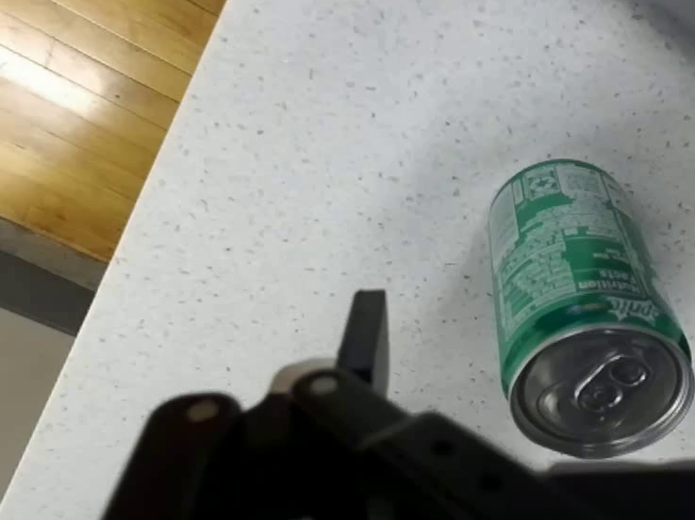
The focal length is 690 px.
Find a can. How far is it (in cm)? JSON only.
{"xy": [594, 346], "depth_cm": 19.1}
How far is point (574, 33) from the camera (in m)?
0.245
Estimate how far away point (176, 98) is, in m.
1.200
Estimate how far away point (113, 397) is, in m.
0.355
